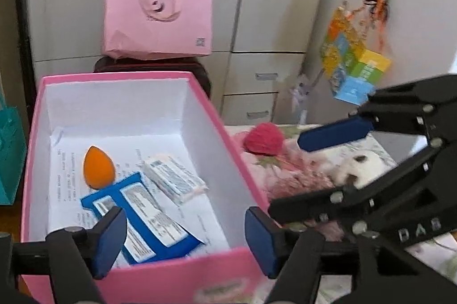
**Suppose a detector swapped the horizontal pixel positions of the orange egg-shaped sponge seen at <97, 166> and the white plush toy seen at <361, 168>, with x growing rightward. Would the x-value it gives the orange egg-shaped sponge seen at <97, 166> be too small or too large?**
too large

**If a person looks straight into the lens, is the white plush toy seen at <361, 168> on their left side relative to the blue wipes pack seen at <143, 217>?**
yes

**Suppose you trimmed away the right half of the picture. Would most of the pink tote seen at <158, 12> remain?**
yes

**After the wrist spins the camera 180 degrees about its viewing axis, where does the pink tote seen at <158, 12> appear, right or left?**
right

**To slide the blue wipes pack seen at <143, 217> horizontally in the image until it touches the pink yarn ball seen at <263, 136>, which way does the blue wipes pack seen at <143, 217> move, left or right?**
right

**With image x growing to the right, if the target is the orange egg-shaped sponge seen at <97, 166> and the gripper is at the white pack seen at <175, 180>, is the error (target x minus gripper x) positive or negative?**
negative

